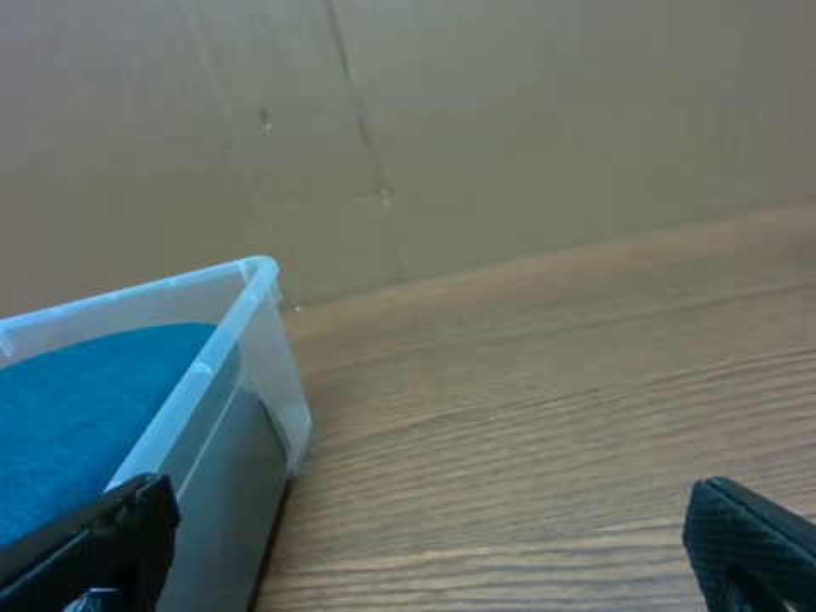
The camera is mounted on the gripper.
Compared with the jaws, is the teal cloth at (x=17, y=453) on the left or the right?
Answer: left
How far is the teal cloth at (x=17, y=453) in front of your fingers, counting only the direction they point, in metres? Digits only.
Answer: 0.130
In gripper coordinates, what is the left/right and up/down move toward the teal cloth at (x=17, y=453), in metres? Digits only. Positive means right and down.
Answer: -0.194, 0.098
